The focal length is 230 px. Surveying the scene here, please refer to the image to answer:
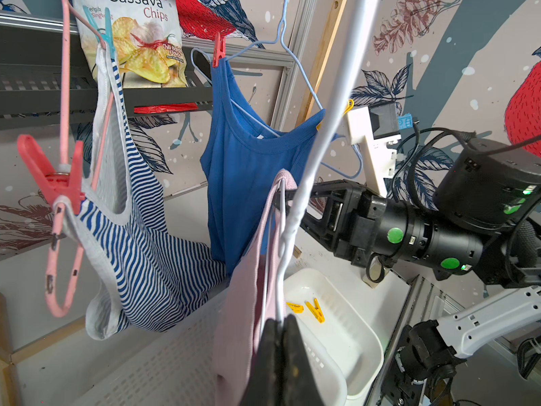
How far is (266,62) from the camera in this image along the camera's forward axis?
71.7 cm

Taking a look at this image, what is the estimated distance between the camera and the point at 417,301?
2.256ft

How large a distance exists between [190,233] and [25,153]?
56.6 cm

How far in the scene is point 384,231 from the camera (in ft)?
0.724

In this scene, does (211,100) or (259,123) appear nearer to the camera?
(259,123)

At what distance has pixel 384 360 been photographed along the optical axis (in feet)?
1.770

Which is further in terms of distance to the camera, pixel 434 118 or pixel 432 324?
pixel 434 118

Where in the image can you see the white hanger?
(317, 155)

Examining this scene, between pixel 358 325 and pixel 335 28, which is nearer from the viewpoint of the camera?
pixel 335 28

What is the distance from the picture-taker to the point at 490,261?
0.222 meters

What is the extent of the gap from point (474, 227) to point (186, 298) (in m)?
0.467

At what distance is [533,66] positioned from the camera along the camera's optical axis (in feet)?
1.520

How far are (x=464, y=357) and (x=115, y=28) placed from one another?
82.2 cm

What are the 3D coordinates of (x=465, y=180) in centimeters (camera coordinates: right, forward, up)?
(17.1, 19.5, 1.9)

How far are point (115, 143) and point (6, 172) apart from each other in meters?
0.333

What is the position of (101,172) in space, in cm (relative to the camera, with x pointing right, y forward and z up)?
(-19.0, 26.1, 3.3)

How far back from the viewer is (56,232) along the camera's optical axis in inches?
5.28

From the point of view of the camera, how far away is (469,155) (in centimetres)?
19.1
